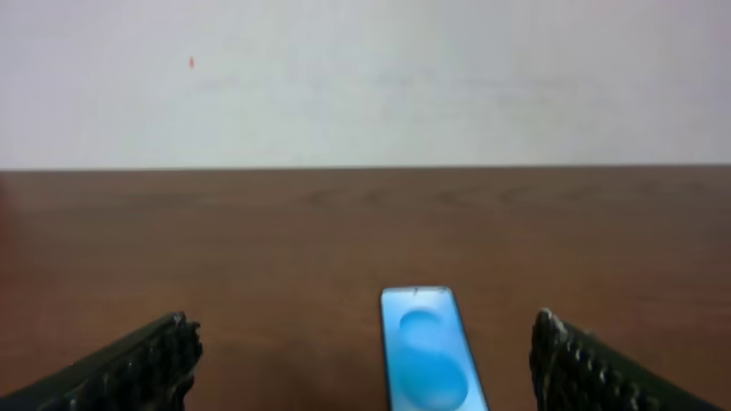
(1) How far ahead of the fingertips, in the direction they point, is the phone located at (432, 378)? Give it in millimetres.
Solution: ~137 millimetres
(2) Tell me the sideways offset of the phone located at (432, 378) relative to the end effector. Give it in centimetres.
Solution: right: 5.2 centimetres
